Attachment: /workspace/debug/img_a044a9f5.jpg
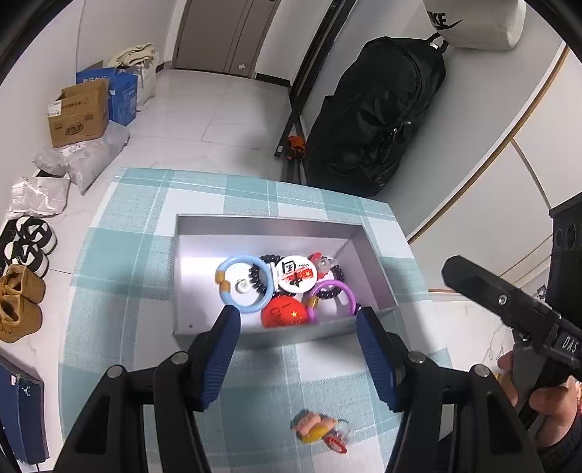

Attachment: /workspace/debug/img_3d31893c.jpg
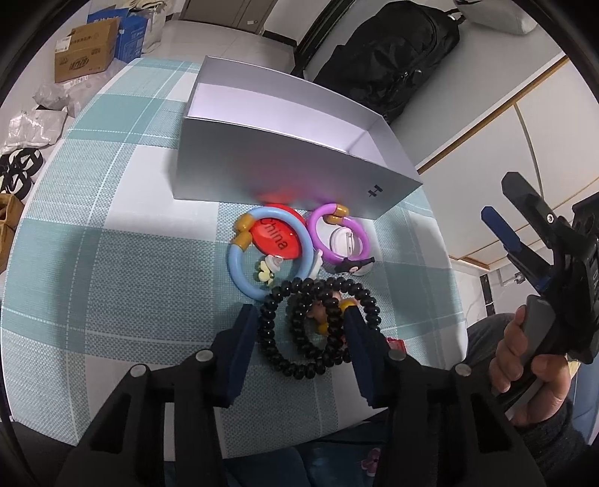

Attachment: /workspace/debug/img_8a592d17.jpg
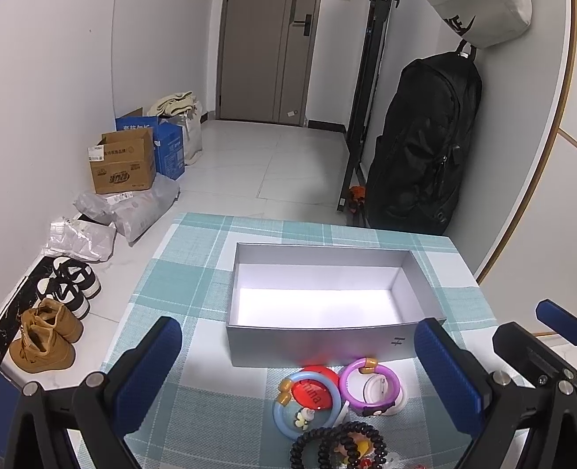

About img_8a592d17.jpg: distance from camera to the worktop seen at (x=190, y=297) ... 271 mm
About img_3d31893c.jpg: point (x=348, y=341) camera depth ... 103 mm
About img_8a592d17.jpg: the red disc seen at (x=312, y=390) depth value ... 197 mm
